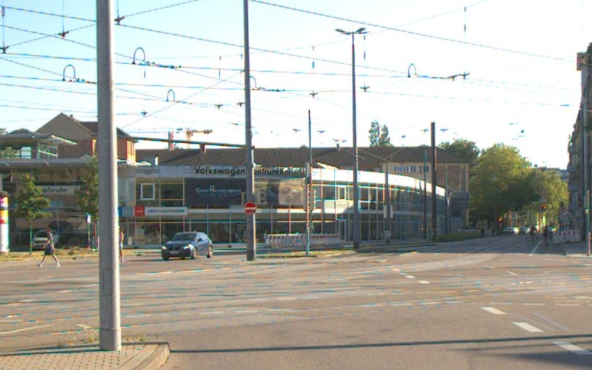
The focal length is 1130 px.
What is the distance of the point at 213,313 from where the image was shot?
2081 centimetres

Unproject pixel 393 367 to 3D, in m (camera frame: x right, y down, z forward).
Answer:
(1.15, 2.06, 13.26)

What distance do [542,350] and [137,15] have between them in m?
11.0

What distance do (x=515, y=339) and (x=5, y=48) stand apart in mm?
14320

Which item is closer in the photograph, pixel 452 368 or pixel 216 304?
pixel 452 368

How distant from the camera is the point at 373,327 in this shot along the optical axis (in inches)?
721

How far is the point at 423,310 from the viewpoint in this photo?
21.3 metres

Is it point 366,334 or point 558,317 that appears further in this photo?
point 558,317

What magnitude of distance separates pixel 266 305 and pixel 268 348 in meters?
8.30

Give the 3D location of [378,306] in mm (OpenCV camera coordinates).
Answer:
(1625, 2297, 22157)

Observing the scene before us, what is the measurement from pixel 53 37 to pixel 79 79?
18.6 ft

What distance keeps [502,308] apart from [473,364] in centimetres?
852

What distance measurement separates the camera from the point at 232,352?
47.4 ft

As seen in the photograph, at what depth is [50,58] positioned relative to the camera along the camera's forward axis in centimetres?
2607

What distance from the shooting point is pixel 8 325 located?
62.7 ft

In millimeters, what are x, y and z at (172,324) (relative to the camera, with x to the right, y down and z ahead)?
(-2032, 2194, 18484)

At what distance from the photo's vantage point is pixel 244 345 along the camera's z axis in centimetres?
1538

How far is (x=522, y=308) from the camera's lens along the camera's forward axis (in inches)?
863

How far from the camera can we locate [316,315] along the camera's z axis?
19.9 m

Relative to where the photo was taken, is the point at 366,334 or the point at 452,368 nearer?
the point at 452,368

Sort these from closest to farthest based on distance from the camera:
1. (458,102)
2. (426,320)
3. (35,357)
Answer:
(35,357), (426,320), (458,102)

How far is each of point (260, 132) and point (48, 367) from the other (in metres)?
43.4

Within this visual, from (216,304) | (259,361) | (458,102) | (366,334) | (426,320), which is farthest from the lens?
(458,102)
